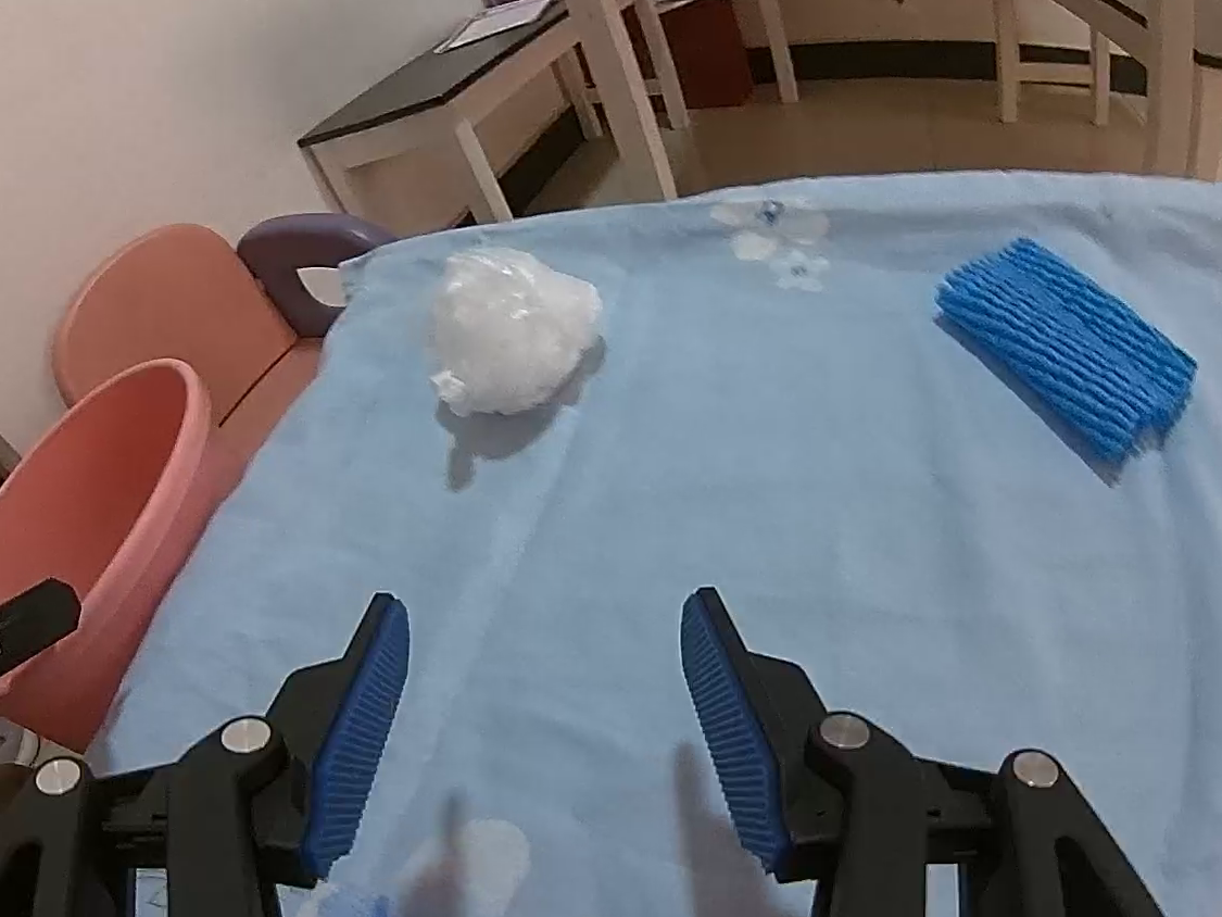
Which of the bin and the white bag is the camera farther from?
Between the white bag and the bin, the one that lies farther from the camera is the bin.
Looking at the white bag, how wide is it?
Edge to edge, the white bag spans 2.3 inches.
Distance from the white bag near column 513, row 331 to the bin near column 98, row 485?
The straight-line distance between the bin and the white bag is 13.1 inches.
